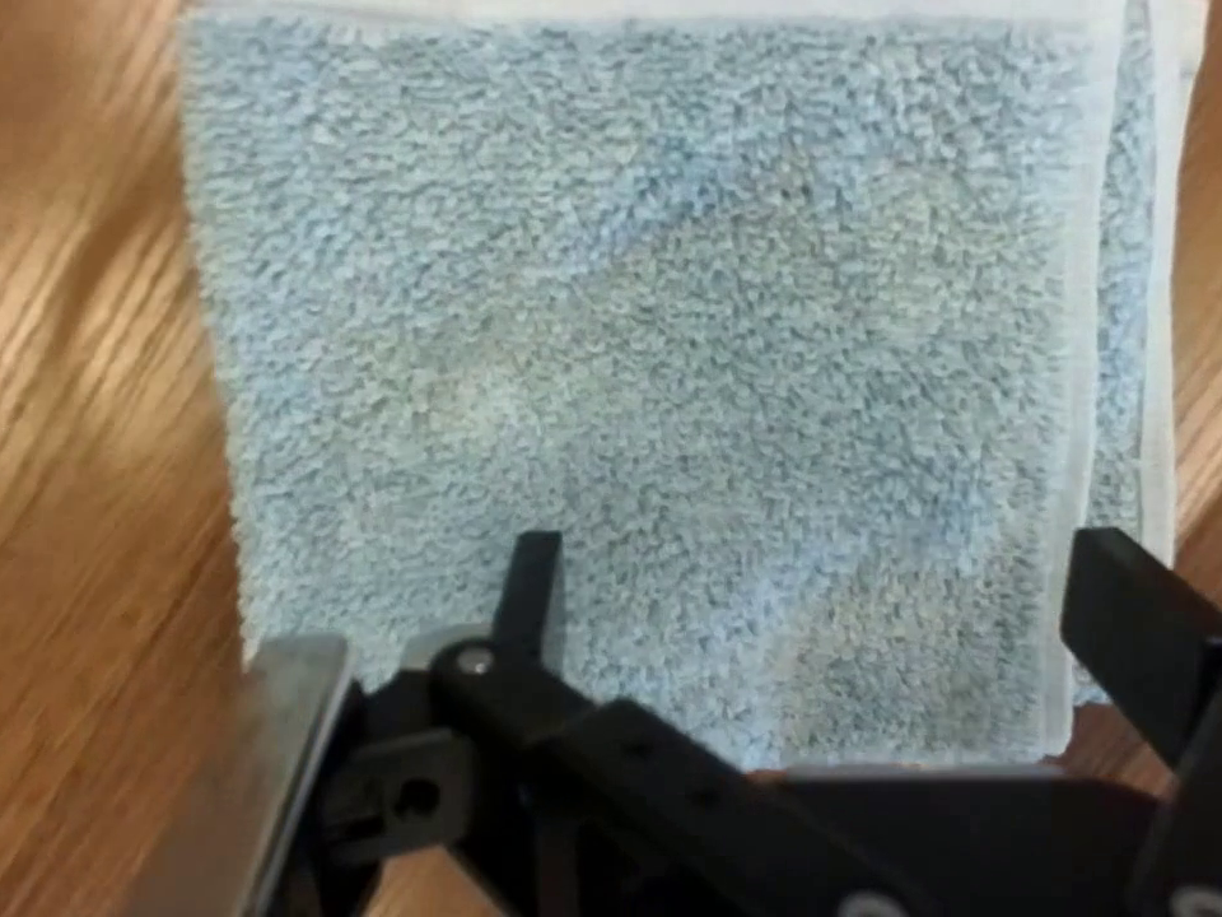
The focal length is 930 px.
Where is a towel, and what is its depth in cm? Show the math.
Location: (665, 357)
Edges: (218, 383), (1095, 383)
Size in the image = 1095 - 218 = 877 px
Real size ≈ 16.7 cm
Depth = focal length * real size / size in the image = 930 * 16.7 / 877 = 17.7 cm
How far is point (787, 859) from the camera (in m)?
0.07
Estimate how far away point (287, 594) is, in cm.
17.9
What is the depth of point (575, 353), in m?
0.17
